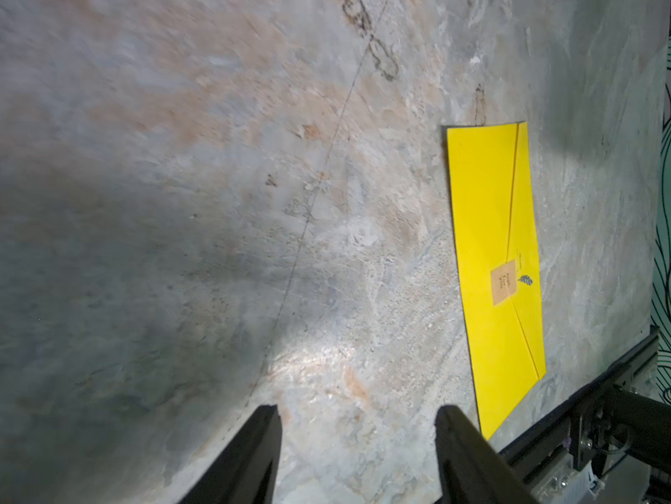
**Question:** In gripper-forward terms, how far away is the yellow envelope at x=490, y=163 from the tips?
[A] 10.8 cm
[B] 15.2 cm
**Answer:** B

**Question:** Find the left/right offset of the yellow envelope at x=490, y=163 relative to the tips of the gripper.
[A] right: 9.8 cm
[B] left: 9.8 cm
**Answer:** A

